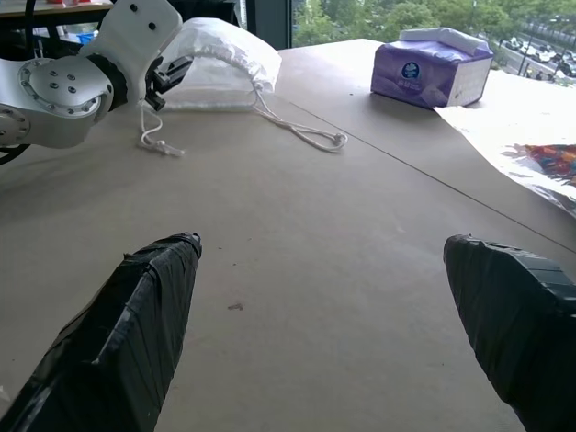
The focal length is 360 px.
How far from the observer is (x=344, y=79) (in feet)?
1.804

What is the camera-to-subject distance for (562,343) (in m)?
0.059

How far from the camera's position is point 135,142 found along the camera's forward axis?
362 millimetres

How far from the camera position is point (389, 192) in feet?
0.934

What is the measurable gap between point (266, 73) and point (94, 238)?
304 mm

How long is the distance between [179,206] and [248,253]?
7.6cm

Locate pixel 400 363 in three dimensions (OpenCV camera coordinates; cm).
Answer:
(5.2, 6.7, 16.5)

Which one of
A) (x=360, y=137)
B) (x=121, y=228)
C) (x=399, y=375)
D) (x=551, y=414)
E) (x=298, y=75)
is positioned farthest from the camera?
(x=298, y=75)

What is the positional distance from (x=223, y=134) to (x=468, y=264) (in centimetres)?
33.0

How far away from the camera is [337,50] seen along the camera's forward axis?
2.362ft

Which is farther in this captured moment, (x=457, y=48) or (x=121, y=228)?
(x=457, y=48)

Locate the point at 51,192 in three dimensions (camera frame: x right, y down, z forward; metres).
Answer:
(-0.189, -0.019, 0.287)

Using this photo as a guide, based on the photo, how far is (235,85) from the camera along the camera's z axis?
1.514 feet

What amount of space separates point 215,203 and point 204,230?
0.033 metres

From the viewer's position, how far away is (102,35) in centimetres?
28.7

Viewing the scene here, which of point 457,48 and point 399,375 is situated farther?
point 457,48

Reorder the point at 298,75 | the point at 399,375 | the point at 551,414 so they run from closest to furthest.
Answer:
the point at 551,414 → the point at 399,375 → the point at 298,75

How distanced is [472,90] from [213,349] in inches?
17.11

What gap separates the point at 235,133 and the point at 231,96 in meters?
0.108

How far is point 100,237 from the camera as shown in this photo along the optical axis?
240 millimetres

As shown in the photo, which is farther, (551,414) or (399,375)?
(399,375)

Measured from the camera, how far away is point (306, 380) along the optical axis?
0.160 meters

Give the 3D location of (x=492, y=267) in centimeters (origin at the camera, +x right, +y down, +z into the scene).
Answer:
(4.5, 1.1, 7.9)
